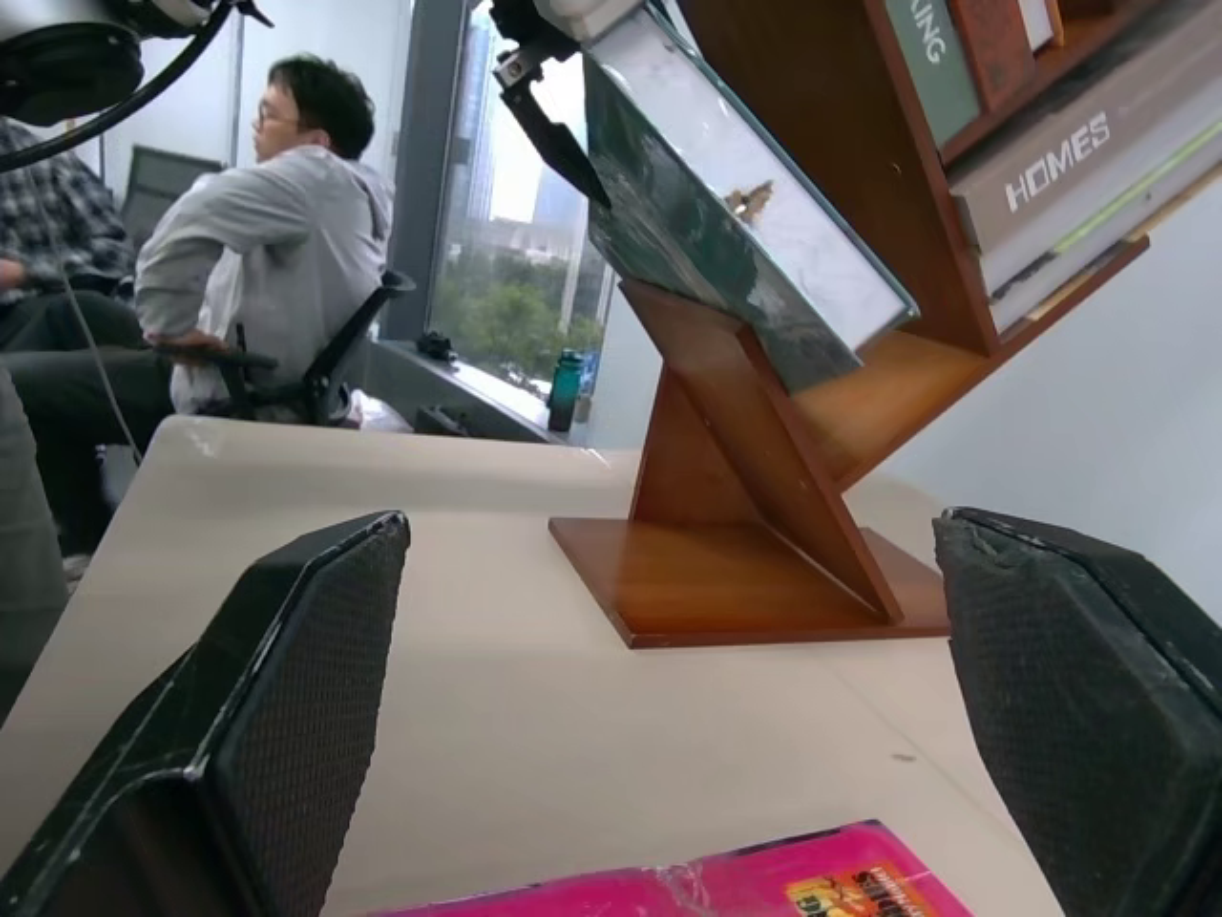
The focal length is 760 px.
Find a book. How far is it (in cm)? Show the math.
Position in the image: (944, 65)
Edge pixels: (909, 74), (963, 54)
Span in pixels = √((963 − 909)² + (74 − 54)²) = 58 px
Physical span ≈ 2.8 cm
Distance from the camera = focal length × physical span ÷ span in pixels = 760 × 2.8 ÷ 58 = 36.7 cm
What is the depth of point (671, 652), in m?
0.404
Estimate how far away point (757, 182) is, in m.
0.317
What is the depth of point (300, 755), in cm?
6.8
